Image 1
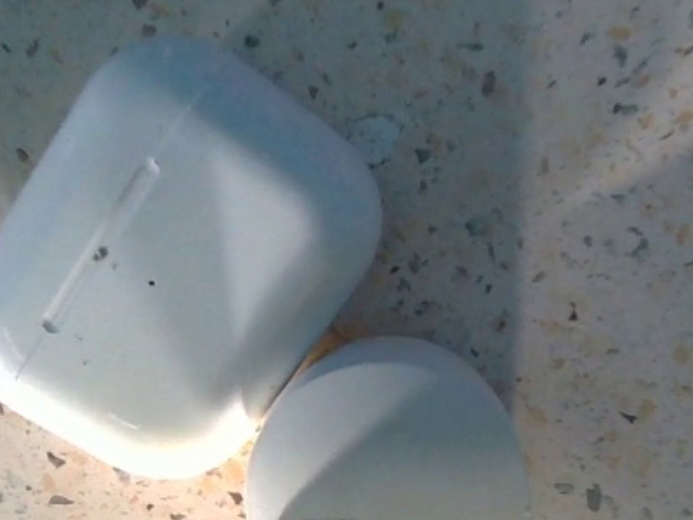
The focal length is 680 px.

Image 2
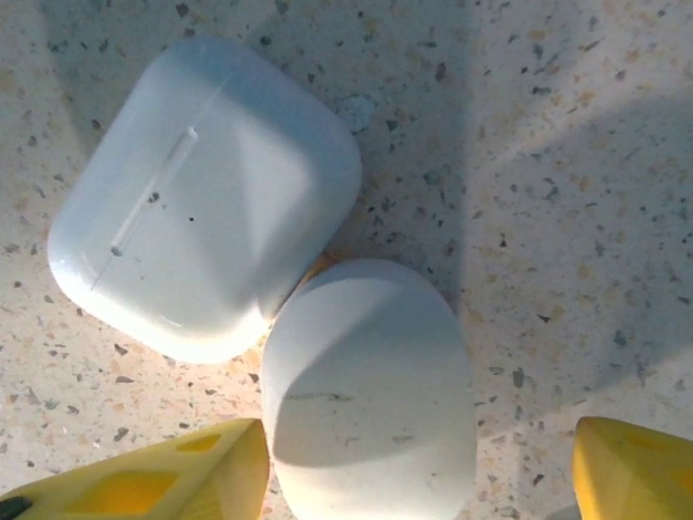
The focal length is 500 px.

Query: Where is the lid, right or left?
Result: Left
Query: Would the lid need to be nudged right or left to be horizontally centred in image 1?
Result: Right
